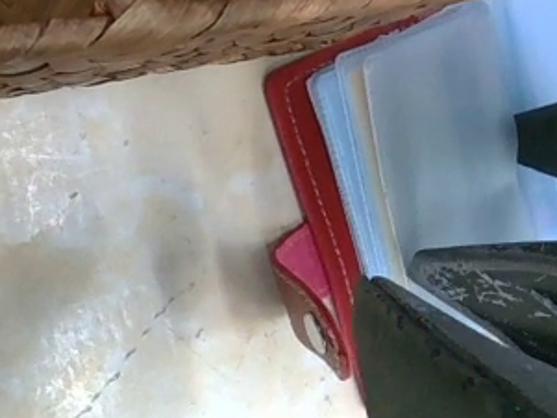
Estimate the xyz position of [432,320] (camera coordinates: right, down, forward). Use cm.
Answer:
(2.2, 1.7, 12.6)

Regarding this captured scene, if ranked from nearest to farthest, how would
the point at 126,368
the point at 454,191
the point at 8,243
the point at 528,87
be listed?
the point at 8,243 → the point at 126,368 → the point at 454,191 → the point at 528,87

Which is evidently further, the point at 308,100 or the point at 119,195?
the point at 308,100

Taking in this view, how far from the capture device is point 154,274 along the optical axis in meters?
0.192

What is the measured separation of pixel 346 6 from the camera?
4.77 inches

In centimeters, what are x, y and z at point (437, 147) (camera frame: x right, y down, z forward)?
(4.5, -1.8, 24.9)

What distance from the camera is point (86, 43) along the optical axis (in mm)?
94

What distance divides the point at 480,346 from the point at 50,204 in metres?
0.099

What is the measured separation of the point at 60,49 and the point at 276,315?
13.5 cm

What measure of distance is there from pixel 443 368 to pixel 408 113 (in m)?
0.138

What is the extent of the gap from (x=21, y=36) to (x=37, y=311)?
97 mm

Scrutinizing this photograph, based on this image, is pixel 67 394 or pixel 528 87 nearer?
pixel 67 394

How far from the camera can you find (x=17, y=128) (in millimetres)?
168

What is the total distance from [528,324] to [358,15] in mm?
113

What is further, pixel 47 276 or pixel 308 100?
pixel 308 100

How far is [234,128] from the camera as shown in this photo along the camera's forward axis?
206 mm

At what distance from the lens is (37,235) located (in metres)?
0.171

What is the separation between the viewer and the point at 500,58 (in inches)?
10.47

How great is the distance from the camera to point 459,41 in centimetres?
25.4

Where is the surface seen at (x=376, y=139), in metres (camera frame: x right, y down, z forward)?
(0.026, -0.020, 0.234)

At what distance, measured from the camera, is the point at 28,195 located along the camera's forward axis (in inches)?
6.69

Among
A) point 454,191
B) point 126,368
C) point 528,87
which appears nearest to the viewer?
point 126,368

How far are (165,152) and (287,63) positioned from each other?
4.5 cm
